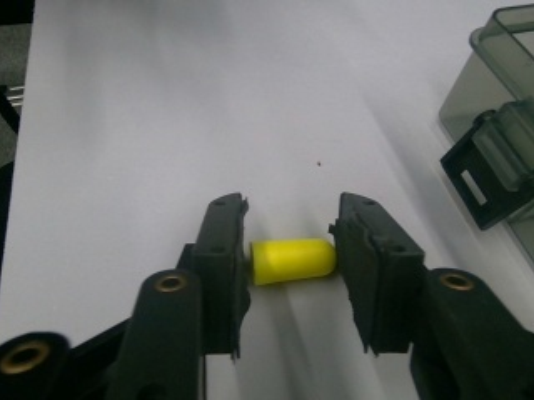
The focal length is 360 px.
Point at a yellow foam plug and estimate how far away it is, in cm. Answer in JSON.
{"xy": [291, 259], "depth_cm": 10.0}
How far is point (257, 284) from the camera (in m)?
0.104
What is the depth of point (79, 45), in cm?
16.6
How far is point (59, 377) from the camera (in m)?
0.050
